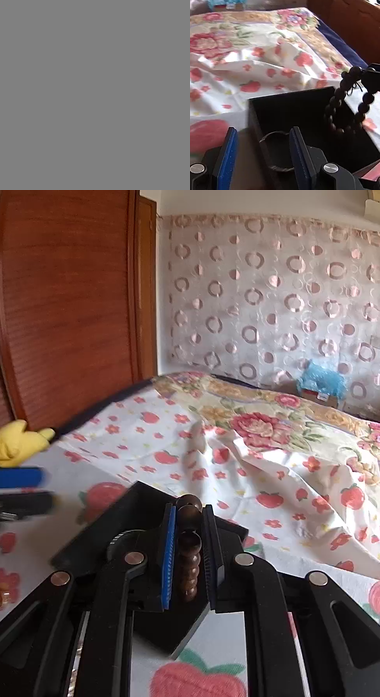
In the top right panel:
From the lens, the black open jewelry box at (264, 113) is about 9.4 in away.
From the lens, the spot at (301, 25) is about 48.5 in away.
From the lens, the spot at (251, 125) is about 8.6 in away.
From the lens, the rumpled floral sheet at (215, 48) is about 35.0 in away.
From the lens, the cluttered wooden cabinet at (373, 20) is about 54.3 in away.
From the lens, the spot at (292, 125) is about 10.4 in away.
